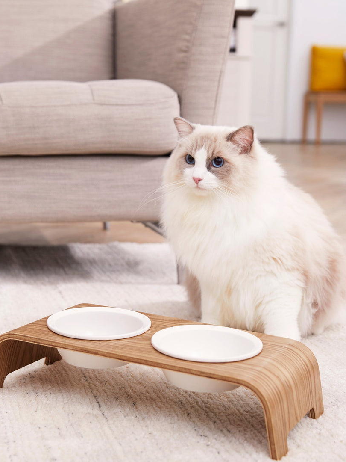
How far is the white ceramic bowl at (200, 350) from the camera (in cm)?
85.4
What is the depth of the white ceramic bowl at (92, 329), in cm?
93.4
